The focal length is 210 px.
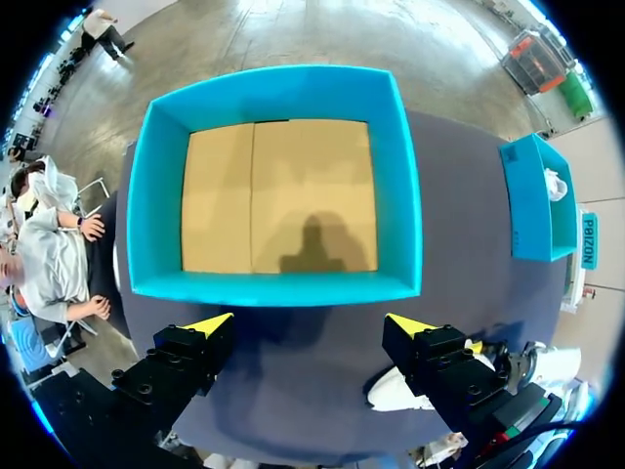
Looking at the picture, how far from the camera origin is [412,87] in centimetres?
111.9

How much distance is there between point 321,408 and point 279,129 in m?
0.582

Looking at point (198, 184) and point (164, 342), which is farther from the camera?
point (198, 184)

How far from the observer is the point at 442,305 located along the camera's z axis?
0.345 meters

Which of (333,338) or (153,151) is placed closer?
(153,151)

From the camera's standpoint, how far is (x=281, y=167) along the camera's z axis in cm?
33.6

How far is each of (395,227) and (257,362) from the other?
348mm

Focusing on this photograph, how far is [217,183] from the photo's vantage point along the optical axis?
335 mm

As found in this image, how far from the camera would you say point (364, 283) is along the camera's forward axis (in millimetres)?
253

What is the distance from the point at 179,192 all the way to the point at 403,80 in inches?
66.33

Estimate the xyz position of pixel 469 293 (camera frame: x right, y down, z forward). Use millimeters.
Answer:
(349, 119, 345)

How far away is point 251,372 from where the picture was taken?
34.4cm

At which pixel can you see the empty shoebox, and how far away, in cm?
(283,93), 25.5 cm

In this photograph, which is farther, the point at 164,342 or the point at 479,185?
the point at 479,185

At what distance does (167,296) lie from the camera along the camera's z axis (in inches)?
7.99

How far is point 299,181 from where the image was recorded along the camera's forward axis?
0.337 metres

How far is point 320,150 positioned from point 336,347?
0.355 metres

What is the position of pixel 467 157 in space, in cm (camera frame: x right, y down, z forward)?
(35.7, -18.7, 34.4)
